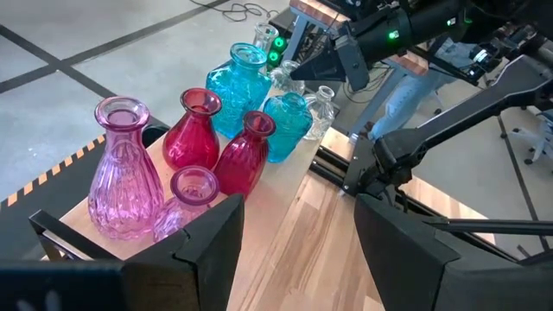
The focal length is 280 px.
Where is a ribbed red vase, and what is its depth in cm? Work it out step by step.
Position in the image: (238, 169)
Opposite edges: (228, 145), (264, 163)
Apparent size = sqrt((264 - 228)^2 + (163 - 145)^2) = 40 px
True size ≈ 4.7 cm
Depth = focal length * true size / apparent size = 280 * 4.7 / 40 = 32.9 cm
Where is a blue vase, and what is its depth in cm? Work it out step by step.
Position in the image: (237, 82)
Opposite edges: (214, 69), (259, 107)
Apparent size = sqrt((259 - 214)^2 + (107 - 69)^2) = 59 px
True size ≈ 7.4 cm
Depth = focal length * true size / apparent size = 280 * 7.4 / 59 = 35.1 cm
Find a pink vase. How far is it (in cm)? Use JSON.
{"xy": [125, 195], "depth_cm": 24.2}
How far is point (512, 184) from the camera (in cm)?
266.3
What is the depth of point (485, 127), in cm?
331.5
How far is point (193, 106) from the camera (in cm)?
30.1
